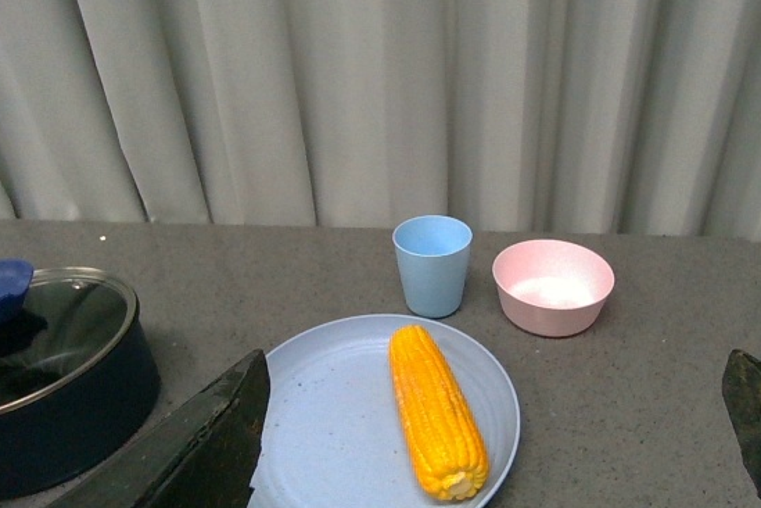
What's the distance from my viewpoint to the corn (m)?
About 0.391 meters
For the corn, is its width over 0.07 meters?
No
